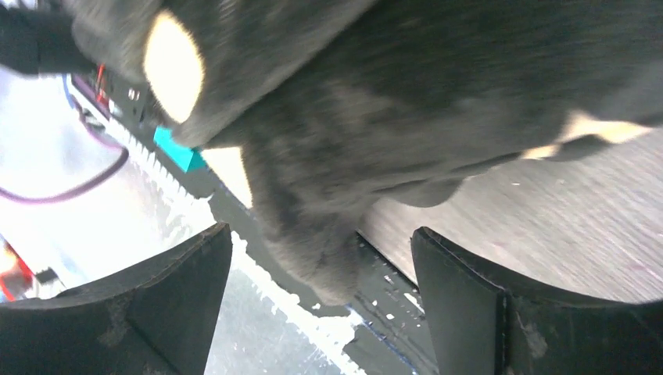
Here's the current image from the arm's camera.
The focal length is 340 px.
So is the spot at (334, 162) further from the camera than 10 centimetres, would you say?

Yes

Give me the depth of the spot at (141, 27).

The spot at (141, 27) sits about 12.9 centimetres away.

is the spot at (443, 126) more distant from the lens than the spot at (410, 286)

No

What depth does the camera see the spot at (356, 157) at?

13.5 centimetres.

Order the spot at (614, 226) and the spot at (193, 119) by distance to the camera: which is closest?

The spot at (193, 119) is closest.

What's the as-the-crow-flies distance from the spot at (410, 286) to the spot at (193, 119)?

Somewhere around 21.0 centimetres.

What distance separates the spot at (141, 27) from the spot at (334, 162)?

I get 9.1 centimetres.

